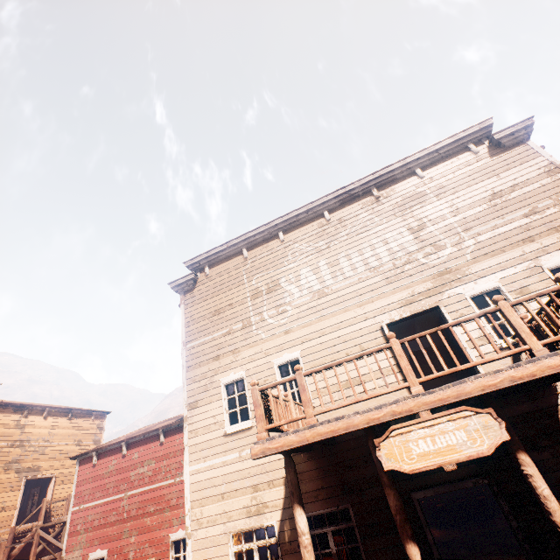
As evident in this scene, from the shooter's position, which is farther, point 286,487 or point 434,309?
point 434,309

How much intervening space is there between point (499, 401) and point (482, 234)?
479cm

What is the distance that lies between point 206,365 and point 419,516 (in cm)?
729

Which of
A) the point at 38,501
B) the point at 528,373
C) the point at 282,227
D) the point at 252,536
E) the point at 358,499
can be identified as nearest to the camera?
the point at 528,373

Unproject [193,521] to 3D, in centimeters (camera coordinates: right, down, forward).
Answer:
(-243, 682, 790)

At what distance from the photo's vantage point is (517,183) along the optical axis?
8.87 m

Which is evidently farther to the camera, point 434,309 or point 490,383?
point 434,309

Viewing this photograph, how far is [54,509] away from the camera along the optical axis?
661 inches

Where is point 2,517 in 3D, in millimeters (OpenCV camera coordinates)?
(-14565, 12455, 14680)

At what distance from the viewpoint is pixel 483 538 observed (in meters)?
9.55

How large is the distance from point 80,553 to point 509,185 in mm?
21403

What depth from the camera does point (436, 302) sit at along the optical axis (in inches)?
316

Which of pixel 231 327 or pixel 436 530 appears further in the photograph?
pixel 436 530

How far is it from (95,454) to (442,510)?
641 inches

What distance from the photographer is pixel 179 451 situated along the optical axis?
12.1m

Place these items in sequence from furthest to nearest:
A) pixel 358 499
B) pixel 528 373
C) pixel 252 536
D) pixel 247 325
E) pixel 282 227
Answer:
pixel 282 227 → pixel 247 325 → pixel 252 536 → pixel 358 499 → pixel 528 373

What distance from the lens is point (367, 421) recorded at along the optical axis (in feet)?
15.0

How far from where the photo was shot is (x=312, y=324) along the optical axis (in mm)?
9297

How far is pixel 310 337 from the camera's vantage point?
29.9 feet

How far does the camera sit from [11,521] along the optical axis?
14945mm

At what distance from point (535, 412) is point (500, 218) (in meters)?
5.47

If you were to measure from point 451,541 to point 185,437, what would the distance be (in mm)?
10203

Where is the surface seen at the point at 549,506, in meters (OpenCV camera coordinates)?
(3.67, 3.08, 3.81)
